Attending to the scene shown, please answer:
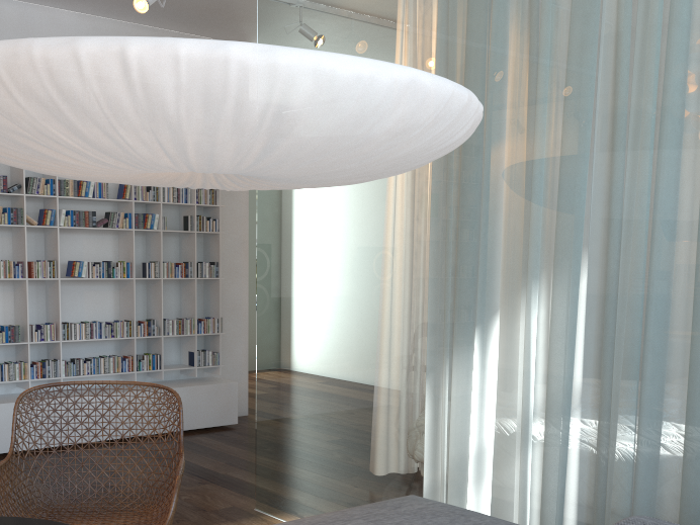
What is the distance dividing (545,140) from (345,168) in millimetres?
1049

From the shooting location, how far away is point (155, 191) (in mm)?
6183

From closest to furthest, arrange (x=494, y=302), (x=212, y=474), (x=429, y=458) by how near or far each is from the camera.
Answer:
(x=494, y=302), (x=429, y=458), (x=212, y=474)

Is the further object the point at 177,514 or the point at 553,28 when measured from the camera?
the point at 177,514

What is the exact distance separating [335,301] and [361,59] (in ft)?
6.86

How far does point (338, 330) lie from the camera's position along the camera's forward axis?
3821 millimetres

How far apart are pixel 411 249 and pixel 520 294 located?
567 millimetres

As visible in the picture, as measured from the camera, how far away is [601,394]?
2795mm

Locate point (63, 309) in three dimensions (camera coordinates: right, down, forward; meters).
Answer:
(-1.91, 0.31, 5.98)

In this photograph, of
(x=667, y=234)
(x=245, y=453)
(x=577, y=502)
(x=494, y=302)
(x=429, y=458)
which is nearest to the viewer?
(x=667, y=234)

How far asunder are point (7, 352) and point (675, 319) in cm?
446

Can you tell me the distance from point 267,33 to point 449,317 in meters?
1.71

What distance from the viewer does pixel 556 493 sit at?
9.57 ft

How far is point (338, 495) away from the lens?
3.81 m

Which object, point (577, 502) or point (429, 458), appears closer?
point (577, 502)

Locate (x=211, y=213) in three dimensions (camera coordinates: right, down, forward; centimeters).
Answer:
(-100, -34, 656)

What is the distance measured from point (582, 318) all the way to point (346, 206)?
49.7 inches

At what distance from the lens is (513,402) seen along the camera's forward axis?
307cm

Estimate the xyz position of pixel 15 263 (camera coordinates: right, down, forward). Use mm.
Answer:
(-2122, 11, 5737)

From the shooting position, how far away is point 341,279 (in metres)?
3.81

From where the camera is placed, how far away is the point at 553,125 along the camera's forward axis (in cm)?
297

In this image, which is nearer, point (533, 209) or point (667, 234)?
point (667, 234)

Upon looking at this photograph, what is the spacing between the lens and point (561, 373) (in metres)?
2.92
